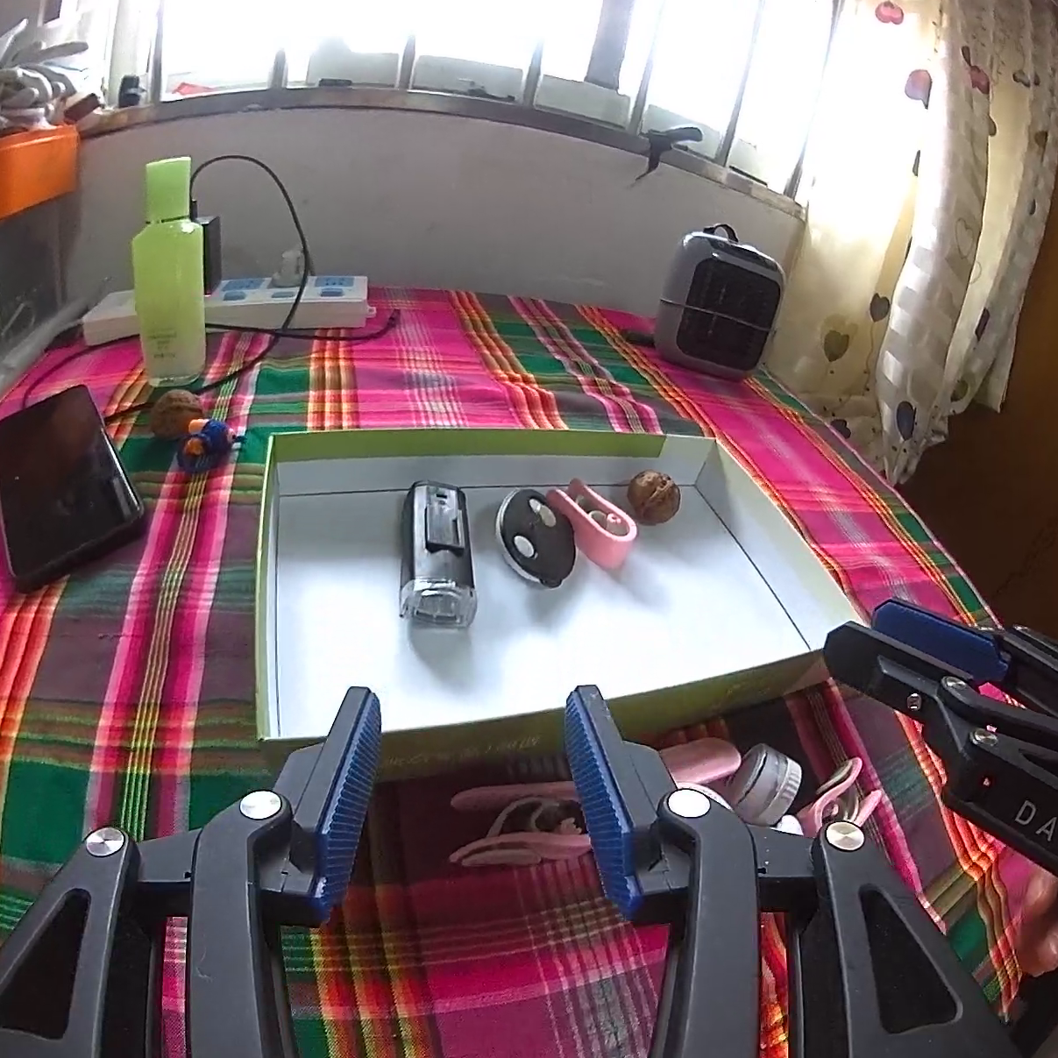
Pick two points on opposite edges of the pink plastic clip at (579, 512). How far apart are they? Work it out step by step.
Physical size ≈ 4.6 cm
Edge pixels: (553, 489), (627, 553)
Size in pixels = √((627 - 553)² + (553 - 489)²) = 98 px
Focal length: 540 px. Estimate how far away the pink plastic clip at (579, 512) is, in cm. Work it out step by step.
Depth = focal length · physical size / size in pixels = 540 · 4.6 / 98 = 25.3 cm
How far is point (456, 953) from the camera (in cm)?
12.4
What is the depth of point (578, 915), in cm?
13.6
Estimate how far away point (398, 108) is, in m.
0.420
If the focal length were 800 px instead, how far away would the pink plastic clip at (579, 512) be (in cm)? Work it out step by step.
Depth = focal length · physical size / size in pixels = 800 · 4.6 / 98 = 37.6 cm
